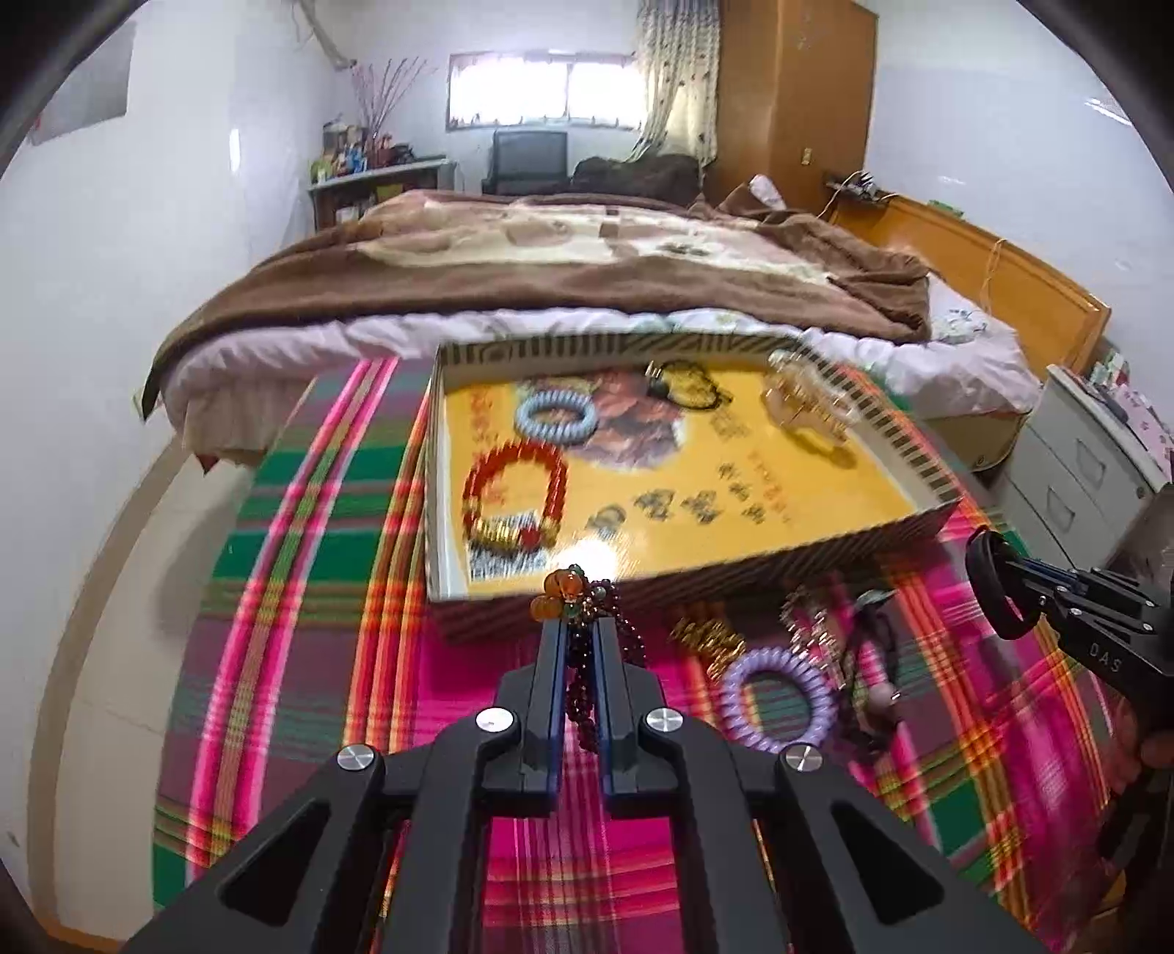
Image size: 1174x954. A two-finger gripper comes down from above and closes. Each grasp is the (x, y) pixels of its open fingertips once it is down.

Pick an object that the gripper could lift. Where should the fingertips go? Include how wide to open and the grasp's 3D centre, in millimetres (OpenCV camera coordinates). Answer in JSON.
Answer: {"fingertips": [[853, 735], [905, 677]], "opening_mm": 48, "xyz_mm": [138, 88, 160]}

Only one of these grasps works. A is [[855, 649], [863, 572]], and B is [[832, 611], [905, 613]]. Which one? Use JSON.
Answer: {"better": "B", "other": "blocked"}

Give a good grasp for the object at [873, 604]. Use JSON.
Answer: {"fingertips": [[865, 588], [869, 637]]}

